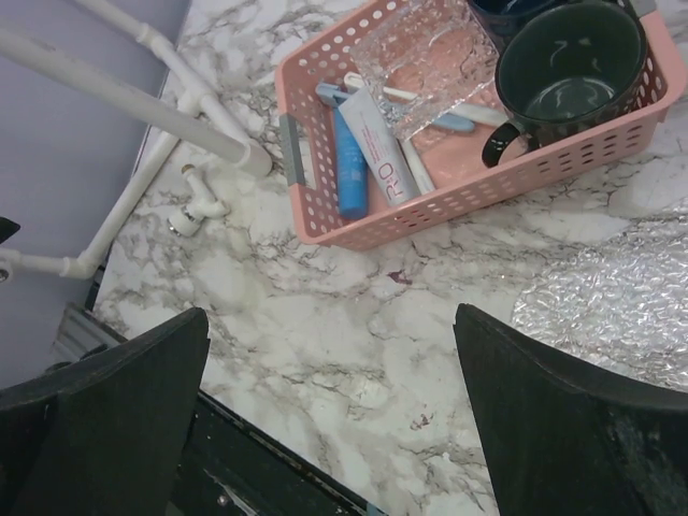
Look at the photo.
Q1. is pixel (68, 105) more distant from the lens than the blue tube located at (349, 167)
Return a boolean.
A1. True

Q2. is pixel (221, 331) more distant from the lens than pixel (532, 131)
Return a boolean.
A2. True

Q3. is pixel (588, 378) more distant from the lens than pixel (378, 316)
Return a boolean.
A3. False

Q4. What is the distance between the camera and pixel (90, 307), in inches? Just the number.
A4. 28.6

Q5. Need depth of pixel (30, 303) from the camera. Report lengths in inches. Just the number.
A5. 27.3

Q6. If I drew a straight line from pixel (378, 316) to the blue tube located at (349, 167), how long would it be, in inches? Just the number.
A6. 6.0

